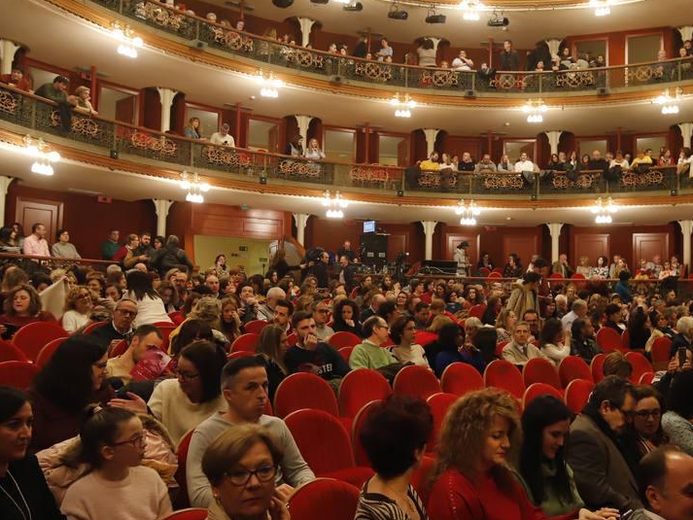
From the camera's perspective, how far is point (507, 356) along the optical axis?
605 centimetres

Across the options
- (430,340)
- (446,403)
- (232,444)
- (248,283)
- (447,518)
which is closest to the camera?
(232,444)

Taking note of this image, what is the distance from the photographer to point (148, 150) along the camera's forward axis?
15.7 metres

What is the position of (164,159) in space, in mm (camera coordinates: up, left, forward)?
(2193, 3868, 16104)

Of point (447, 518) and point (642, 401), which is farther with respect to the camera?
point (642, 401)

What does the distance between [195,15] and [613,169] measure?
1079 cm

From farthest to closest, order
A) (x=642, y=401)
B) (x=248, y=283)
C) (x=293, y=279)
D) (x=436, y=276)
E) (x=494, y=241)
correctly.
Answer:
1. (x=494, y=241)
2. (x=436, y=276)
3. (x=293, y=279)
4. (x=248, y=283)
5. (x=642, y=401)

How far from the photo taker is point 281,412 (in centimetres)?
392

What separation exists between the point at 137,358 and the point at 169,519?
8.51ft

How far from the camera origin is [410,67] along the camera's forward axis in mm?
18756

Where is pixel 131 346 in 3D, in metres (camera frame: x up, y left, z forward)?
(-0.52, 1.25, 4.45)

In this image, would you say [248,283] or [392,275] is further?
[392,275]

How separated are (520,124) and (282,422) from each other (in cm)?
1793

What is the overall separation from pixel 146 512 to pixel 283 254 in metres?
11.4

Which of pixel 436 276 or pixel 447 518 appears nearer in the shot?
pixel 447 518

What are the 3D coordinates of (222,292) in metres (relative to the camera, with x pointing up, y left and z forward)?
(-0.42, 1.57, 9.54)

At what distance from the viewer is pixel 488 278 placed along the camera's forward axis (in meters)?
16.8

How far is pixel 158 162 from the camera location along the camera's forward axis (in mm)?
15895

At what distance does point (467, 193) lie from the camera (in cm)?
1837

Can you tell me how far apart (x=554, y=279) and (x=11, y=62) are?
40.9 feet

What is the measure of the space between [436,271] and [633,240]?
609cm

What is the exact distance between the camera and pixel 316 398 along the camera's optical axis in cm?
406

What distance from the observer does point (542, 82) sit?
18245mm
